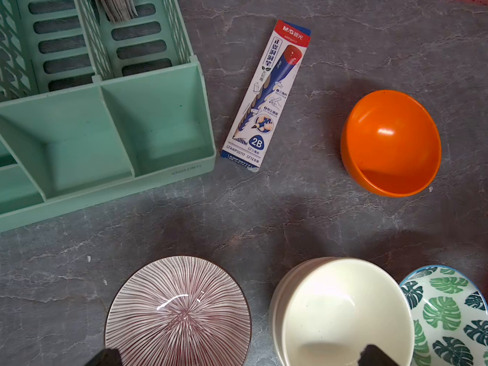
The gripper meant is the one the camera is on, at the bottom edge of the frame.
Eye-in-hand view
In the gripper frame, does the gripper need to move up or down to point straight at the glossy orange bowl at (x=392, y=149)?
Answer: You'd move up.
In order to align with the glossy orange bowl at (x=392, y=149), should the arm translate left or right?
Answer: From what I can see, right.
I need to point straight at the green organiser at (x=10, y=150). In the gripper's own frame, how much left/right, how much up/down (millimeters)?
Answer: It's 180 mm to the left and 45 mm up in the gripper's frame.
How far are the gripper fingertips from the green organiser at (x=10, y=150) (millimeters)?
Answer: About 229 mm.
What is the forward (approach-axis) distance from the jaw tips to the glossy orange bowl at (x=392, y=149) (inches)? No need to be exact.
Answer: I'd say 10 in.
